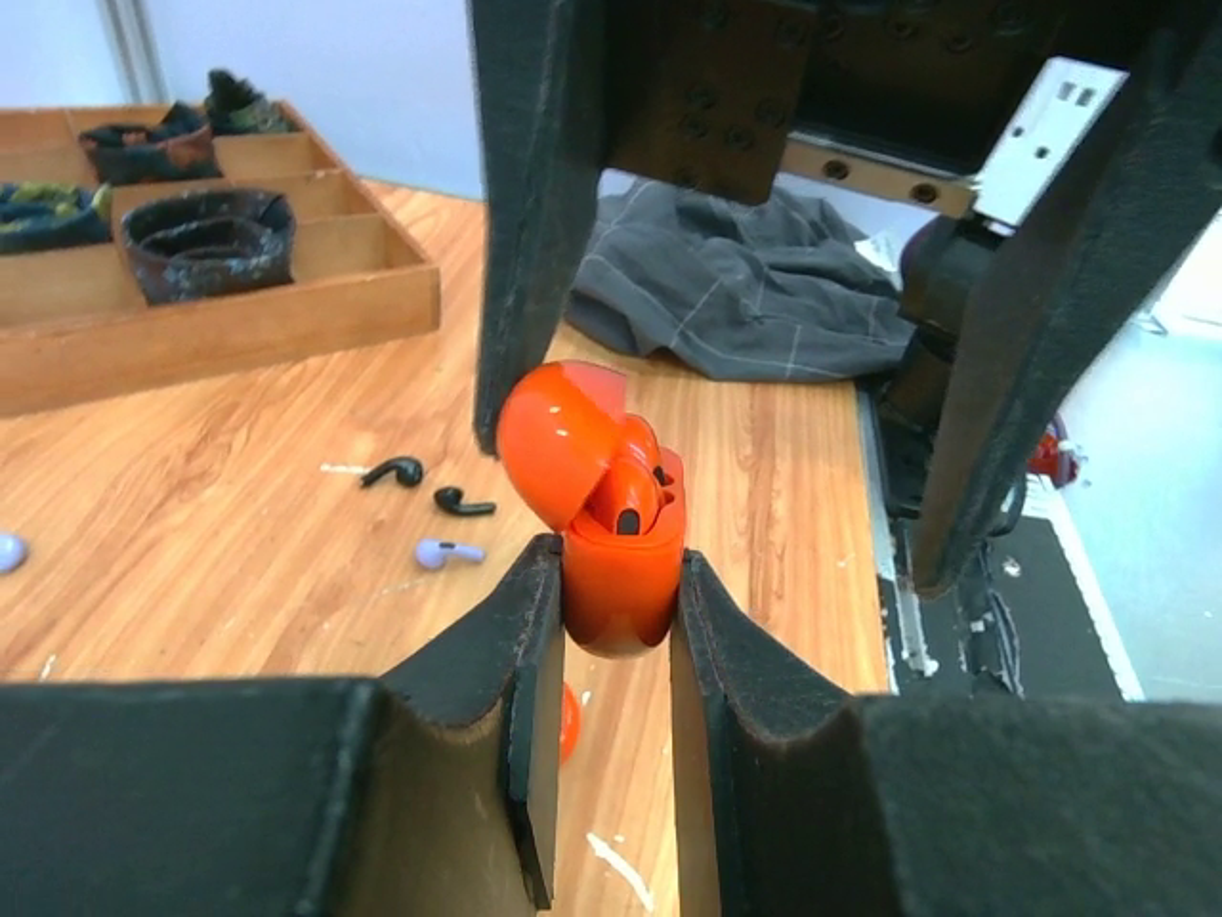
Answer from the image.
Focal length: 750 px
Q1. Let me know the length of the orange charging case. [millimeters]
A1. 50 mm

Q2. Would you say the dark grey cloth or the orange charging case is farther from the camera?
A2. The dark grey cloth

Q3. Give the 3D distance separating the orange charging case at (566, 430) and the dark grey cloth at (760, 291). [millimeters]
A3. 475 mm

